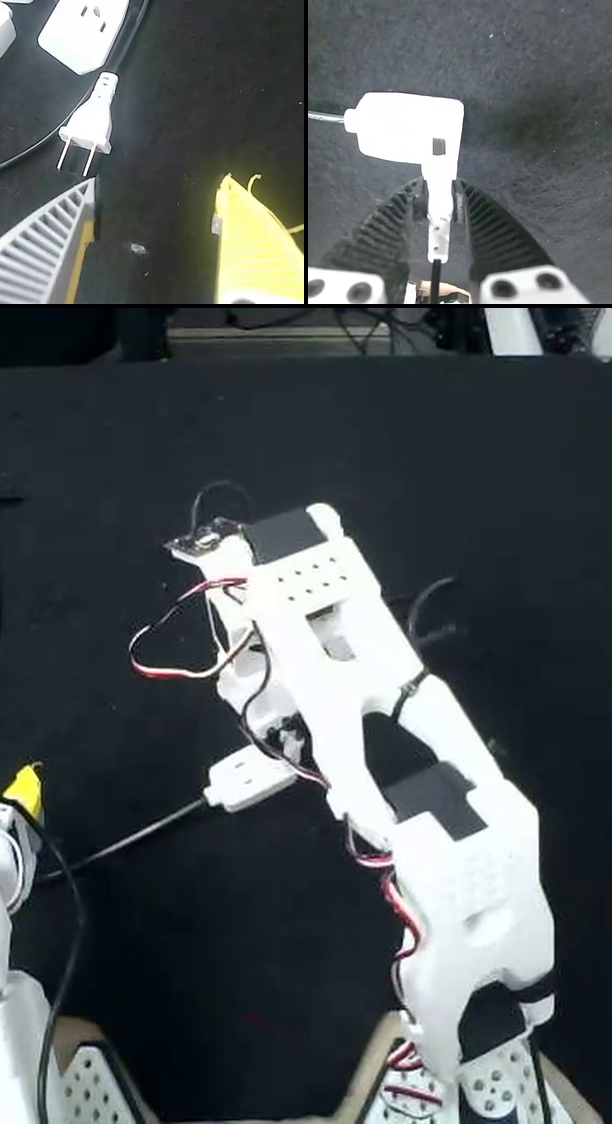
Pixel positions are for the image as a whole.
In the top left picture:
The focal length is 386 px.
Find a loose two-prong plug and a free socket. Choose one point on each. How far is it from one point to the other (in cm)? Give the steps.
Loose two-prong plug: pixel (86, 127), depth: about 17.6 cm
Free socket: pixel (83, 18), depth: about 18.4 cm
Gap across the image: about 5.2 cm
Depth gap = 18.4 - 17.6 = 0.8 cm
Total distance = sqrt(gap across the image^2 + depth gap^2) = sqrt(5.2^2 + 0.8^2) = 5.3 cm
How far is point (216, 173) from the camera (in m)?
0.179
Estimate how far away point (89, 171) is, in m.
0.181
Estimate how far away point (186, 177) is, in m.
0.178
